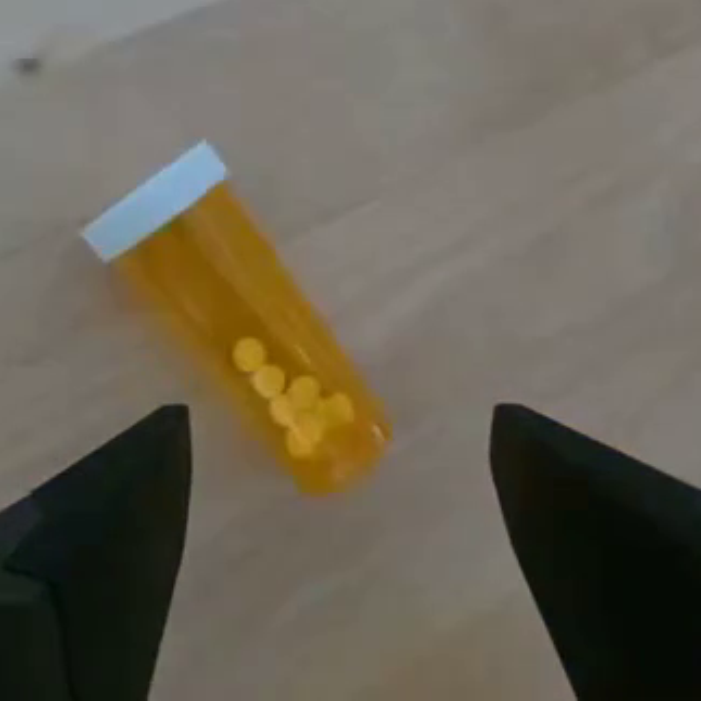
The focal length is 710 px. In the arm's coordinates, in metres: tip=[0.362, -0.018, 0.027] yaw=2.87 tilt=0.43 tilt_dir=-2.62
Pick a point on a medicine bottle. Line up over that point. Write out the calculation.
Medicine bottle: pixel (231, 333)
Spot straight below the gripper: (295, 412)
Offset right in the picture ≈ -0.012 m
Offset up in the picture ≈ 0.015 m
Picture right, in the arm's axes = (cos(yaw), sin(yaw)) = (cos(2.87), sin(2.87)) = (-0.963, 0.268)
Picture up, in the arm's axes = (-sin(yaw), cos(yaw)) = (-0.268, -0.963)
Move = offset right × picture right + offset up × picture up = -0.012 × (-0.963, 0.268) + 0.015 × (-0.268, -0.963) = (0.008, -0.018) m
Goal = tip + move = (0.362, -0.018) + (0.008, -0.018) = (0.370, -0.036) m
Length of the move = √(0.008² + (-0.018)²) = 0.01970 m
Lined up before the move (within 0.02 m)? 0.01970 < 0.02, so yes
